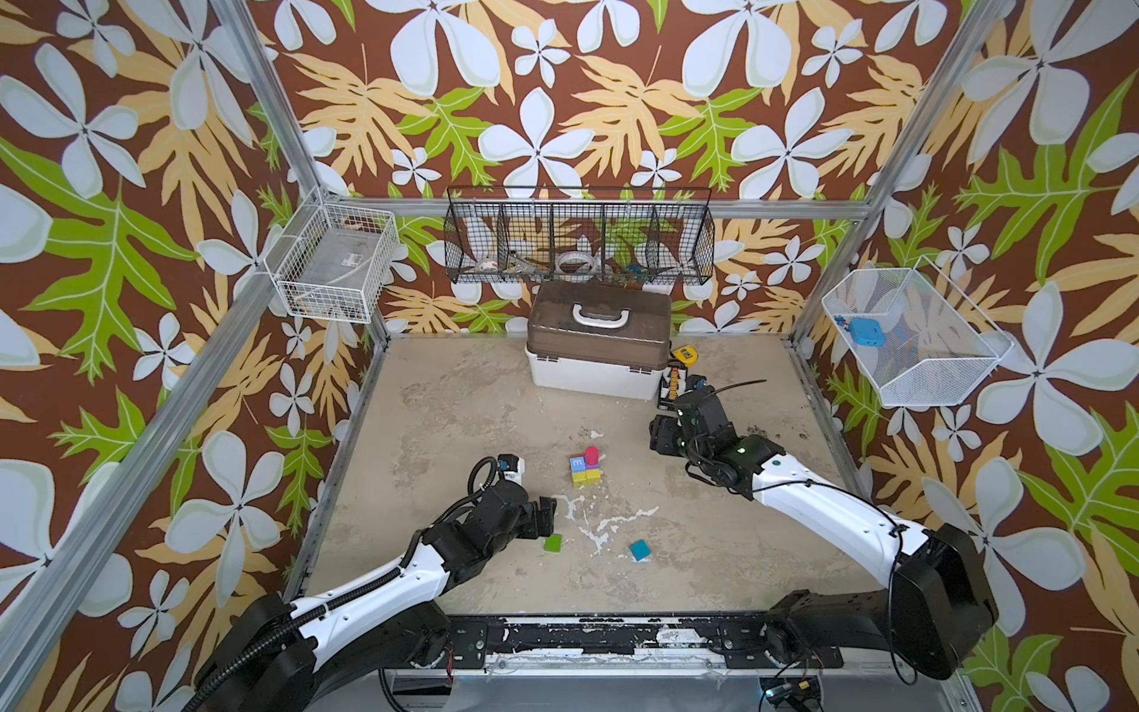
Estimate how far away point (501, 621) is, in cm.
78.3
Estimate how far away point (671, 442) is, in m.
0.764
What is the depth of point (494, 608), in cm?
79.9
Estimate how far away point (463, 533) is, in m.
0.655
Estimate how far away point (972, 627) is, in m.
0.430
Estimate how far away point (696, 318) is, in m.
1.225
